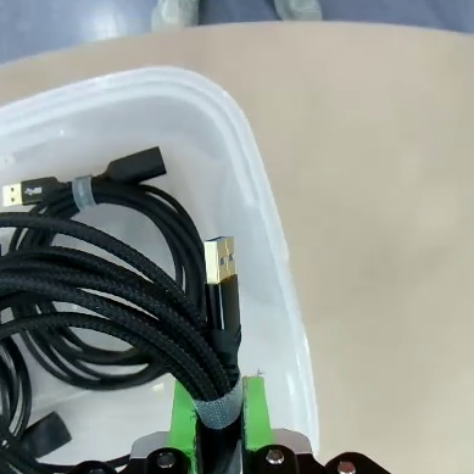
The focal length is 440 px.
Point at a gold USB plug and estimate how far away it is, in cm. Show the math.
Pixel: (219, 262)
Edge pixels: (218, 238), (221, 281)
Size in the image = √((221 - 218)² + (281 - 238)²) = 43 px
Actual size ≈ 1.2 cm
Distance from the camera = focal length · actual size / size in the image = 440 · 1.2 / 43 = 12.3 cm
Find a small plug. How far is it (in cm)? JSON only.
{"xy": [22, 191], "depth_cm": 23.5}
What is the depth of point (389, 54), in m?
0.280
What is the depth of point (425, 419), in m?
0.367
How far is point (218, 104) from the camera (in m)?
0.162
